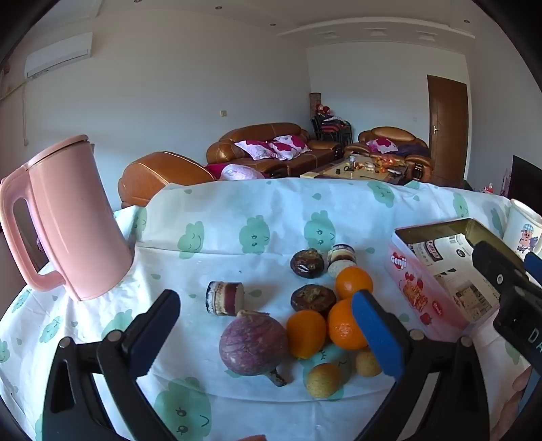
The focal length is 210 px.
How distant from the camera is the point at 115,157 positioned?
1.635 meters

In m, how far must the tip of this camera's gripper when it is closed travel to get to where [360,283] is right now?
0.102

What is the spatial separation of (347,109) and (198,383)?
15.404 feet

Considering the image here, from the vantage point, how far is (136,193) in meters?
1.278

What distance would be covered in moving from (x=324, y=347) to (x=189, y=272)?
181 millimetres

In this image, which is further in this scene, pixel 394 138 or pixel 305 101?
pixel 305 101

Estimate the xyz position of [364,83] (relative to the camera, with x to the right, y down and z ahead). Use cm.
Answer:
(201.1, -301.5, 304.2)

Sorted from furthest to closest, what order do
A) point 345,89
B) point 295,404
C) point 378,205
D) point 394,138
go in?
point 345,89
point 394,138
point 378,205
point 295,404

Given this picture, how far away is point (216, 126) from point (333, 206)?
8.848 feet

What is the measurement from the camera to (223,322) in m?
0.183

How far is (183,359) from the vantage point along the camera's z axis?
14.4cm

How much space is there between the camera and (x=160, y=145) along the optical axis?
199.7 centimetres

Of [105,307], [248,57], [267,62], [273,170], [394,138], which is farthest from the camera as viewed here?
[394,138]

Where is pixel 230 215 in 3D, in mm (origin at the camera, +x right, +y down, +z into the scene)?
(-51, -25, 306)

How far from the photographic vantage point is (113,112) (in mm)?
1428

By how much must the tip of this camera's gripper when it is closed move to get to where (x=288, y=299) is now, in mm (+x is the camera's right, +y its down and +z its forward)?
(24, 34, 74)

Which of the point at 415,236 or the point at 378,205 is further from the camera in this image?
the point at 378,205

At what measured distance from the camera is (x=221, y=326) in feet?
0.587

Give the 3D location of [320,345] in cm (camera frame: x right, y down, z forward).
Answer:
(4.3, 8.8, 14.0)

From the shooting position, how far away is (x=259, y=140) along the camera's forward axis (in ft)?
8.695

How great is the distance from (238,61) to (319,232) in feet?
10.894

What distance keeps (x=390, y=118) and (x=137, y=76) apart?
4243 mm

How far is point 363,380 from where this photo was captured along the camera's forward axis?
0.116 meters

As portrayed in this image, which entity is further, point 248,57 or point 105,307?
point 248,57

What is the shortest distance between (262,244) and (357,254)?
0.129 m

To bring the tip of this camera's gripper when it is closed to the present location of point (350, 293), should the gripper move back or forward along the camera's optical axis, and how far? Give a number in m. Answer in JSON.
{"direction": "forward", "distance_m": 0.046}

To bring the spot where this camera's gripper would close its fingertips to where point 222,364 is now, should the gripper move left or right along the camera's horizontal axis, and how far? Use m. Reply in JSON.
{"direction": "left", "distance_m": 0.035}
